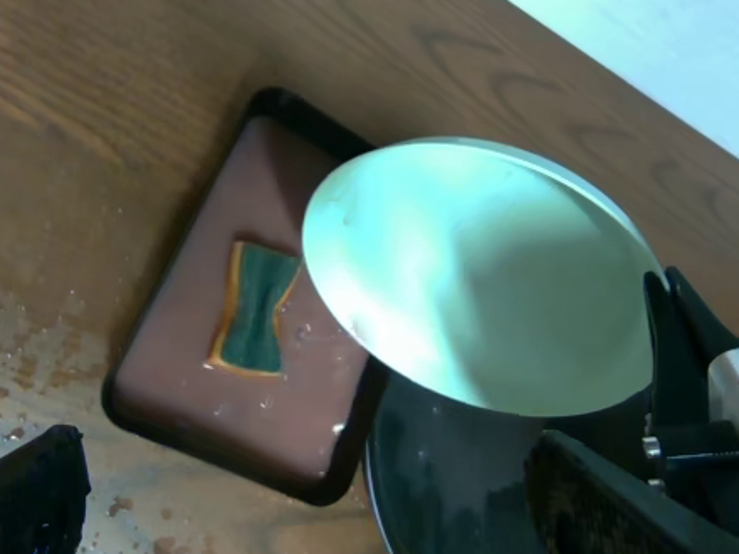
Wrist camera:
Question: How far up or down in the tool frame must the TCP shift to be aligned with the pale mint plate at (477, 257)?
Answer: The gripper should go 2.0 in down.

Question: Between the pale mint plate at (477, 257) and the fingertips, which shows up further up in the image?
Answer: In the image, the pale mint plate at (477, 257) appears further up.

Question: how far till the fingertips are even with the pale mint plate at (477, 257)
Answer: About 7.4 in, forward only.

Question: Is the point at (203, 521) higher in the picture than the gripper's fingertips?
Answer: No.

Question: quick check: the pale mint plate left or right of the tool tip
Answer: I'm going with right.

